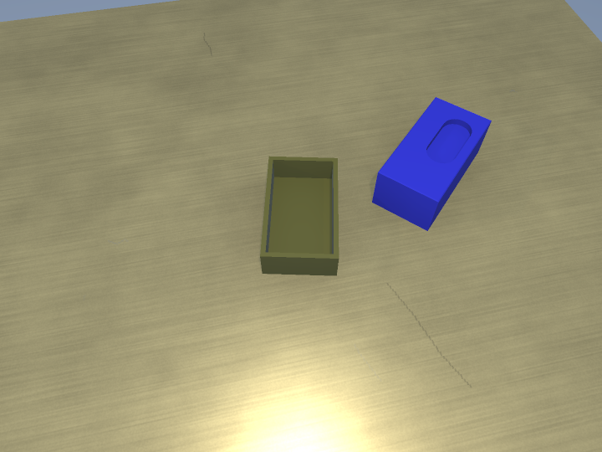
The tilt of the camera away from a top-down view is 34 deg.
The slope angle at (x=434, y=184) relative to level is 0 deg.
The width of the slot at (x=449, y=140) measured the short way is 0.6 inches.
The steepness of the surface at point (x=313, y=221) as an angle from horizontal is 0 deg.
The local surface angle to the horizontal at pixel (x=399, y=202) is 90 deg.
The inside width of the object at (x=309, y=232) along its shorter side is 1.3 inches.
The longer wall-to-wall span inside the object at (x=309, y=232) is 2.4 inches.
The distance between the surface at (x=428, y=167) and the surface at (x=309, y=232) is 2.8 inches.
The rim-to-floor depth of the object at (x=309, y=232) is 0.6 inches.
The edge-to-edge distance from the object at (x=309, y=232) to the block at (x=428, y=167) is 0.8 inches.
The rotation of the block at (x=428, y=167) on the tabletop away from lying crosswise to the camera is 56 deg.
